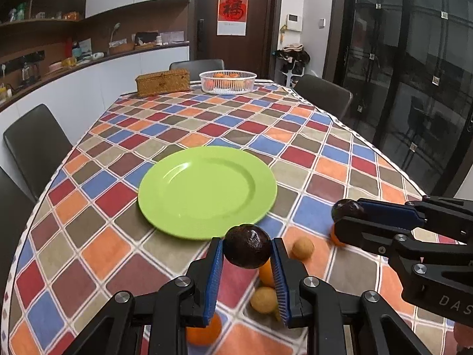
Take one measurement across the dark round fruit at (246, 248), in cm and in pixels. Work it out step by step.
Physical size ≈ 2.6 cm
Endpoints: (240, 267), (254, 225)
Apparent size = √((254 − 240)² + (267 − 225)²) = 44 px
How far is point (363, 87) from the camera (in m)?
1.400
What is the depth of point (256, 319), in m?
0.184
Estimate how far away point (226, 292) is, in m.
0.206
